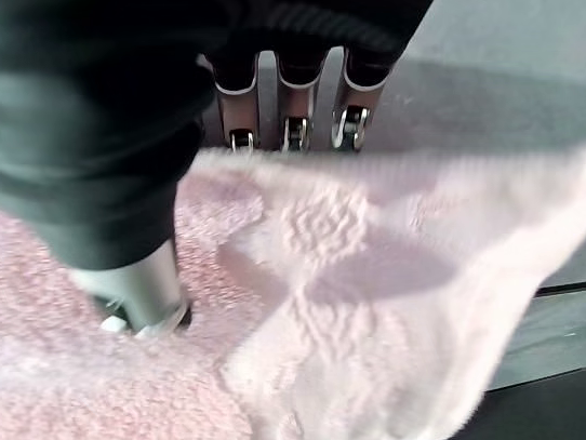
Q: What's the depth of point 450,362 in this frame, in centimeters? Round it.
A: Roughly 20 centimeters from the viewpoint.
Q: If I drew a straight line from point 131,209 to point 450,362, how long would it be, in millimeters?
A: Roughly 200 millimeters in a straight line.
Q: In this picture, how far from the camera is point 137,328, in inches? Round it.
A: It's about 4 inches away.
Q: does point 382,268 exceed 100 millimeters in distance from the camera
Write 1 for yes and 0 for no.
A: 1
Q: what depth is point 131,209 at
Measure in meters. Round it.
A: Approximately 0.06 meters.
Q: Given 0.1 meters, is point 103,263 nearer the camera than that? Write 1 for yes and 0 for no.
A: 1
